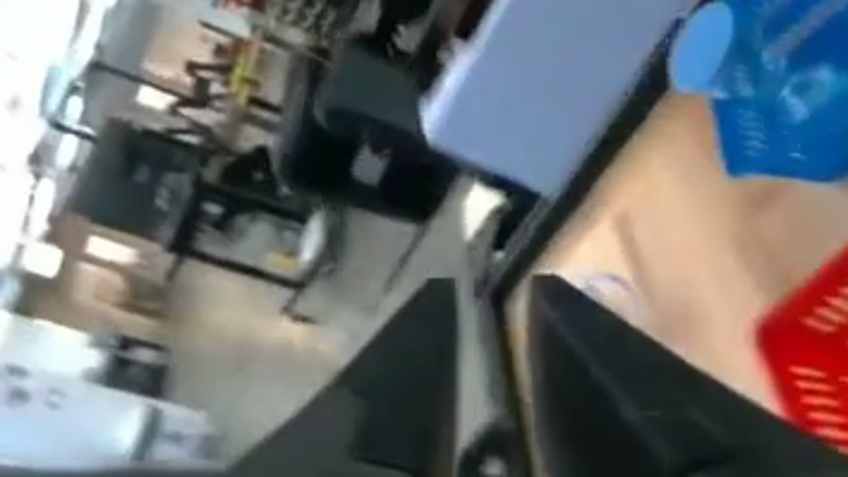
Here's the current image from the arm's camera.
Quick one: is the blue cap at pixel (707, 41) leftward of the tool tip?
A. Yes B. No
B
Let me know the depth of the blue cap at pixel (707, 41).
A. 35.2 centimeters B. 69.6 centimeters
A
